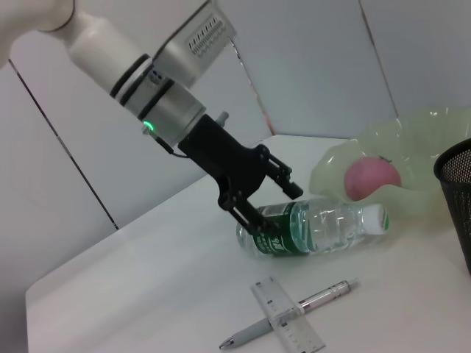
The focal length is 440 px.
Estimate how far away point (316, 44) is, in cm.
73.0
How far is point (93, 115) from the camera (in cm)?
86.8
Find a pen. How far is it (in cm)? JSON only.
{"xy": [260, 327], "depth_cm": 43.2}
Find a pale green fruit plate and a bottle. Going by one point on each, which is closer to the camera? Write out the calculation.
Pale green fruit plate: at (413, 140), depth: about 60.6 cm
Bottle: at (318, 226), depth: about 49.2 cm
Comparison: 49.2 < 60.6
Closer to the camera: bottle
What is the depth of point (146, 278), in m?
0.648
